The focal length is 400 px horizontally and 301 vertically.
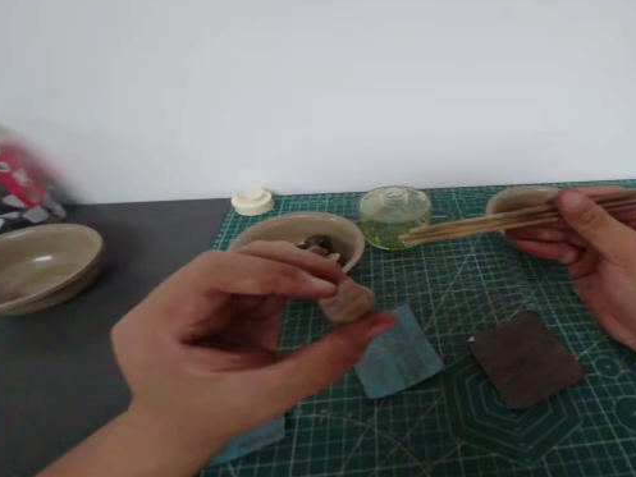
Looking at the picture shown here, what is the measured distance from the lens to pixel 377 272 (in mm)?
376

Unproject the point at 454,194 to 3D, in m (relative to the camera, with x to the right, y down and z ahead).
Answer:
(0.162, -0.069, 0.448)

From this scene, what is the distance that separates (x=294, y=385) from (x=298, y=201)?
0.345 m

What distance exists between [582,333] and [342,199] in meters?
0.306

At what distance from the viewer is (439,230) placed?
23.1 centimetres

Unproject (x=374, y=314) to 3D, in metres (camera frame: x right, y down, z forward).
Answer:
(0.023, 0.039, 0.161)

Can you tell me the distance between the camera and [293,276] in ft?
0.524

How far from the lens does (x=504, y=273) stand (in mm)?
345

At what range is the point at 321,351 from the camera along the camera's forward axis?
162 mm

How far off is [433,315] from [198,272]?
227 millimetres

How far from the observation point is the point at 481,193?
442 mm

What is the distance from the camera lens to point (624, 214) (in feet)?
0.651

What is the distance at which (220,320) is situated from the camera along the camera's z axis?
0.178 m

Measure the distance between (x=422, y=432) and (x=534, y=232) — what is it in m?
0.183

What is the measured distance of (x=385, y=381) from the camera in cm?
29.3

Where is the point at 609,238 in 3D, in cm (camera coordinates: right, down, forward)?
(15.7, 0.2, 18.5)
